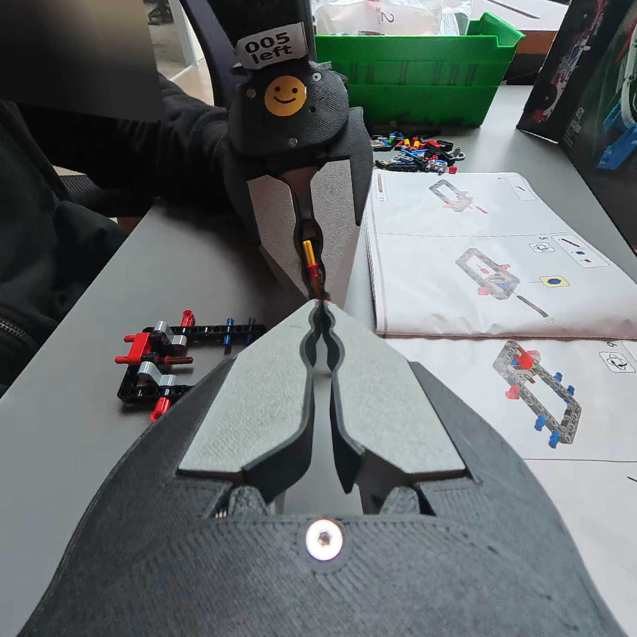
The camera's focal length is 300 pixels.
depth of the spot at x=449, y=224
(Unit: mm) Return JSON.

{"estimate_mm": 311}

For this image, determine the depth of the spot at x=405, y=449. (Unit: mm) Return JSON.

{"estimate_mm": 67}

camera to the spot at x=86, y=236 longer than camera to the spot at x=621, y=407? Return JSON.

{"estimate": true}

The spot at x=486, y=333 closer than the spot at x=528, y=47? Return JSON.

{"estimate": true}

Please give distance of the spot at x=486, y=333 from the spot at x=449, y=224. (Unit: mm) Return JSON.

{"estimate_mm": 146}

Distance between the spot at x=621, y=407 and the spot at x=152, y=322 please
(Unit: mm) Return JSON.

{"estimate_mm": 321}

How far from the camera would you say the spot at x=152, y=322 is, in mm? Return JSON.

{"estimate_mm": 237}

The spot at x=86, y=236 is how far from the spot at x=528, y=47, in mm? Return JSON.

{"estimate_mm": 800}

